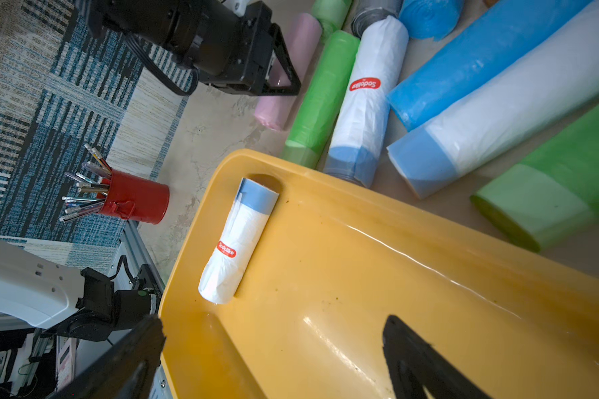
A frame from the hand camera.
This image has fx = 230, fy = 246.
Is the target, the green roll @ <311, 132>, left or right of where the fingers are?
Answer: right
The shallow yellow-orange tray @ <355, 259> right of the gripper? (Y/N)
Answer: Y
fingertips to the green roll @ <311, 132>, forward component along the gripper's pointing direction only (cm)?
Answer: 19.4 cm
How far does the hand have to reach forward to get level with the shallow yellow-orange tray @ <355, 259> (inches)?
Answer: 4.2 in
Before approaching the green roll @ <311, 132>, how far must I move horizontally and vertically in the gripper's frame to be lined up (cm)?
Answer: right 4.1 cm, then up 3.9 cm
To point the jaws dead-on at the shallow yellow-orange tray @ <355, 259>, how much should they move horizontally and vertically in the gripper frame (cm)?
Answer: right 7.8 cm, then down 5.5 cm
